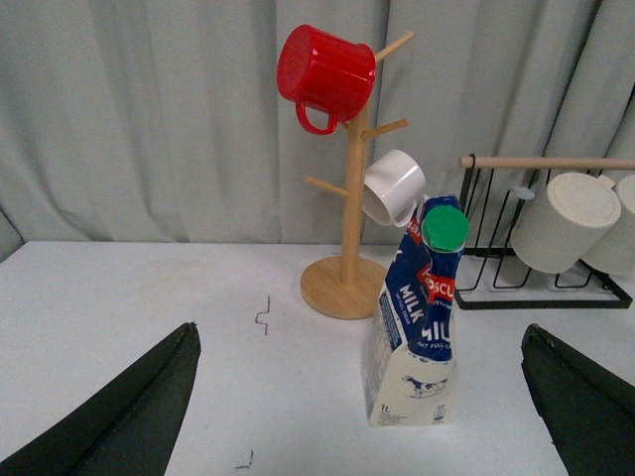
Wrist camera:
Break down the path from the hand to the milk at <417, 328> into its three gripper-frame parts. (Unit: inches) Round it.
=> right by 3 inches, down by 5 inches, forward by 6 inches
